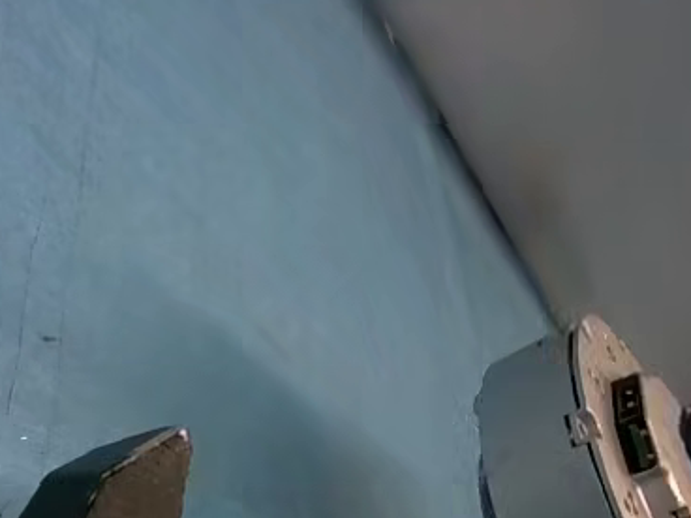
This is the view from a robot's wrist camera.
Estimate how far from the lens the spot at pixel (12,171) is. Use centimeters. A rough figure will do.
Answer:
Maybe 16cm.
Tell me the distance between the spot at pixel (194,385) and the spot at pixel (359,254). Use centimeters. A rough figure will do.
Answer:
approx 17cm
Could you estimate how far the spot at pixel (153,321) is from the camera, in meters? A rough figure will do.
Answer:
The spot at pixel (153,321) sits about 0.18m away.
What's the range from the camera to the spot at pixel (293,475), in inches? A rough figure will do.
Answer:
Its depth is about 9in.
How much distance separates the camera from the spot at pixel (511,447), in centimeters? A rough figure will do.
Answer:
I'd say 15cm.
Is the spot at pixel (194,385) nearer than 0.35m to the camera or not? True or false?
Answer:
true
